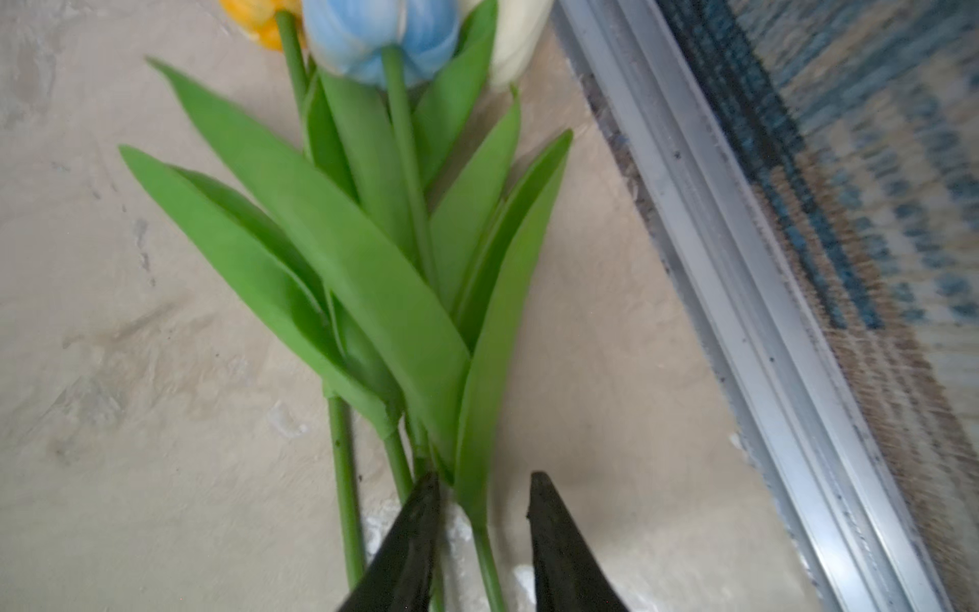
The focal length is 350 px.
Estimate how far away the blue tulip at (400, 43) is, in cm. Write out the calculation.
Real span: about 3.8 cm
Endpoints: (307, 43), (456, 43)
Apparent span = 456 - 307 = 149 px
Depth = focal length * real span / apparent span = 350 * 3.8 / 149 = 8.9 cm
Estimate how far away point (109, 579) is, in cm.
11.9
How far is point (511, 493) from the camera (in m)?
0.109
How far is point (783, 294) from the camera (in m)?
0.147
